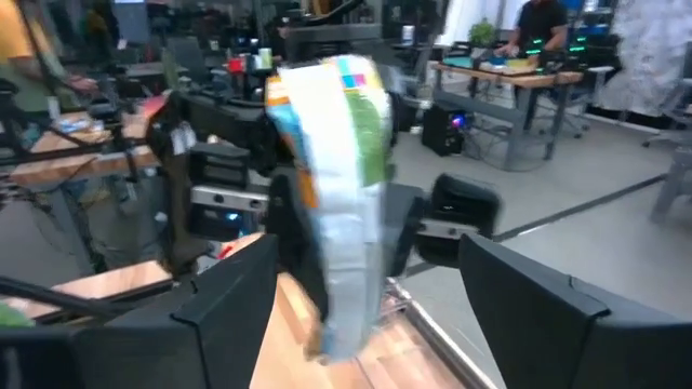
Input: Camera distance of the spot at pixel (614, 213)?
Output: about 259.7 cm
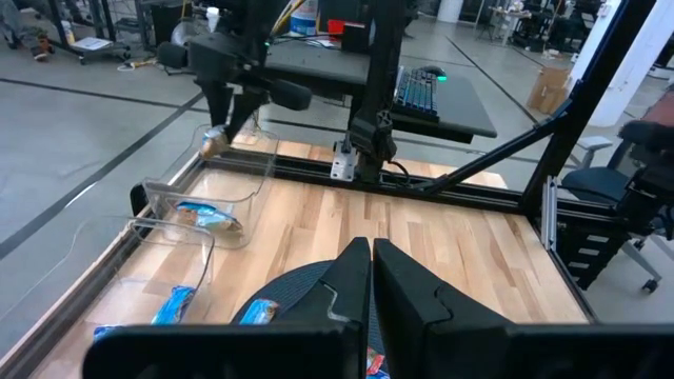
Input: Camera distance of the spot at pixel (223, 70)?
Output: about 36.5 cm
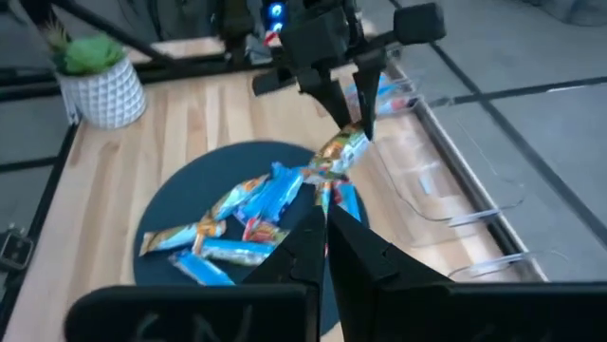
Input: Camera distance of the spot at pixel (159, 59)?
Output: about 70.7 cm
